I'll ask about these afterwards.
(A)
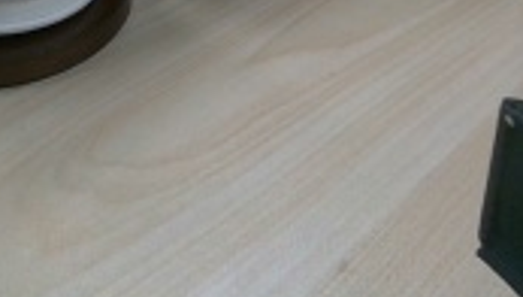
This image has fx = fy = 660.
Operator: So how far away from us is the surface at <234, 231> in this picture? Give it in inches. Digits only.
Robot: 6.9
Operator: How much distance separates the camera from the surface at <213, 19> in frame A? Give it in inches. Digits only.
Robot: 9.7
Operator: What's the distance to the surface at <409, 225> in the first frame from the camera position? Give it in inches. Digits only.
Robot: 7.4
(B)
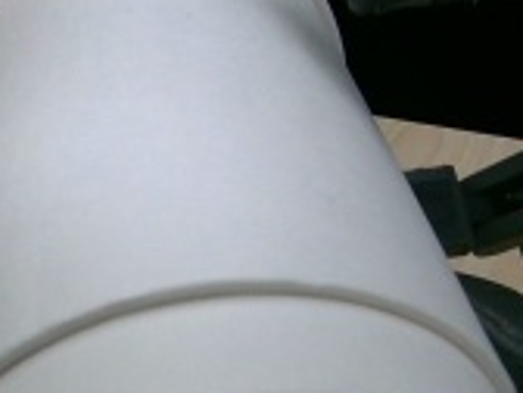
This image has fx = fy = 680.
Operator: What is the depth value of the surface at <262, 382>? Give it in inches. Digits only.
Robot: 2.0
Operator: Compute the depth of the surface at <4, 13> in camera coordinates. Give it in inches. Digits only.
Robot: 4.1
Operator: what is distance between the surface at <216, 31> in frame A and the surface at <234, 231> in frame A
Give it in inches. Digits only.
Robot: 3.6
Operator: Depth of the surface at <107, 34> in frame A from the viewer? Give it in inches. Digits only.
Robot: 8.8
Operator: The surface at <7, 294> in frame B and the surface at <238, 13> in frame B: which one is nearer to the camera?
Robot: surface at <7, 294> in frame B
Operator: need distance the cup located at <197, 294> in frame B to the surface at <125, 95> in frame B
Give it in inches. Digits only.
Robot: 1.2
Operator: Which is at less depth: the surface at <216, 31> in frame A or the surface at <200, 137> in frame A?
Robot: surface at <200, 137> in frame A
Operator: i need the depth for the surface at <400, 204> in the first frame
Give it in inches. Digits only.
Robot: 7.6
